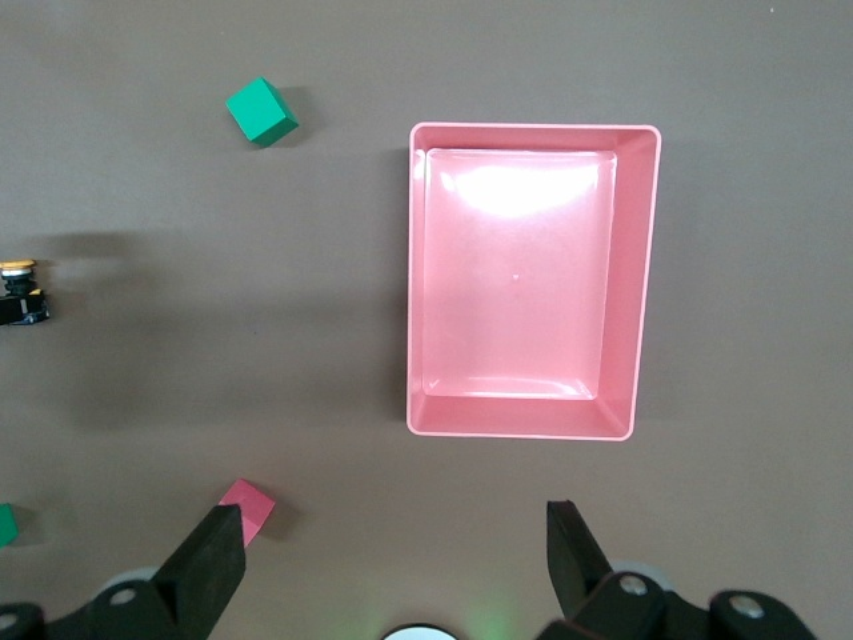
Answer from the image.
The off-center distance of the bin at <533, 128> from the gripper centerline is 115 mm to the right.
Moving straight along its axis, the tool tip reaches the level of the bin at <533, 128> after 359 mm.
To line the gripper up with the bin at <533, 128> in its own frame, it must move 207 mm up.
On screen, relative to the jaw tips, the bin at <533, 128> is higher.
